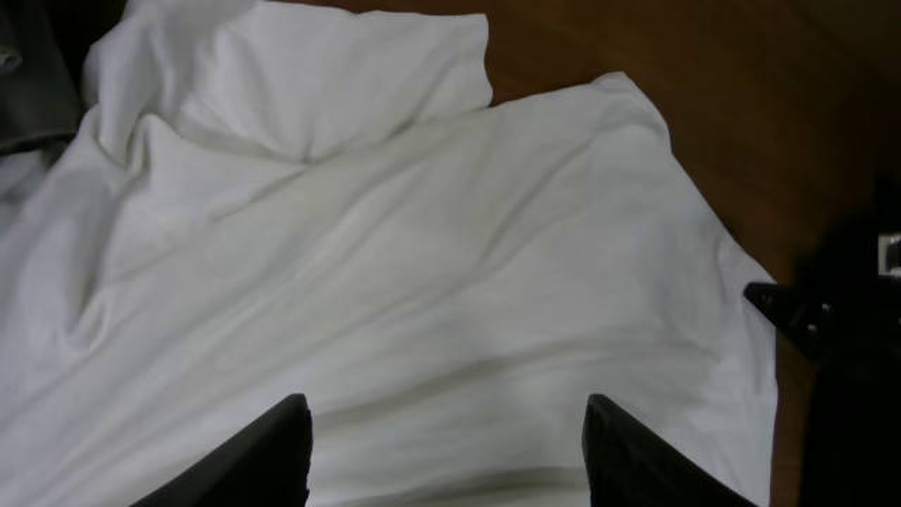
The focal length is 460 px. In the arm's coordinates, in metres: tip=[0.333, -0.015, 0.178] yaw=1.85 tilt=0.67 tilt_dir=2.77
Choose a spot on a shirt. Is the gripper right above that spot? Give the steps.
Shirt: pixel (421, 282)
Spot straight below the gripper: (307, 327)
Error right in the picture ≈ 0.072 m
Error up in the picture ≈ 0.027 m
Picture right, in the arm's axes = (cos(yaw), sin(yaw)) = (cos(1.85), sin(1.85)) = (-0.276, 0.961)
Picture up, in the arm's axes = (-sin(yaw), cos(yaw)) = (-0.961, -0.276)
Move = error right × picture right + error up × picture up = 0.072 × (-0.276, 0.961) + 0.027 × (-0.961, -0.276) = (-0.046, 0.062) m
New position = tip + move = (0.333, -0.015) + (-0.046, 0.062) = (0.287, 0.047) m
Distance to move = √((-0.046)² + 0.062²) = 0.077 m
Lined up (within 0.02 m)? 0.077 ≥ 0.02, so no
